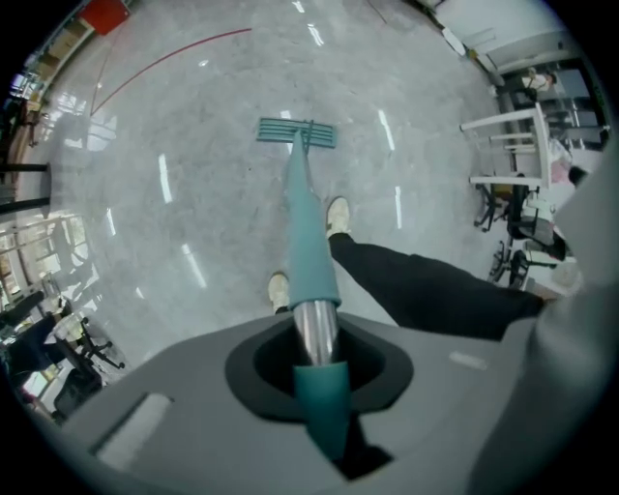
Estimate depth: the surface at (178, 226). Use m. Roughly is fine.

0.49m from the camera.

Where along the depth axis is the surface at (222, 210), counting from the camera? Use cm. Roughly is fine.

I'd estimate 52cm.

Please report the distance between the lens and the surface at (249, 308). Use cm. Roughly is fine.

Maybe 64cm.

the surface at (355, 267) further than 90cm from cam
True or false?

False.

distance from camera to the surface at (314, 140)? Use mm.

About 515mm.

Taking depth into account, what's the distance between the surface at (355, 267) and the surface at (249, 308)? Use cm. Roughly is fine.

Straight line: 55cm.

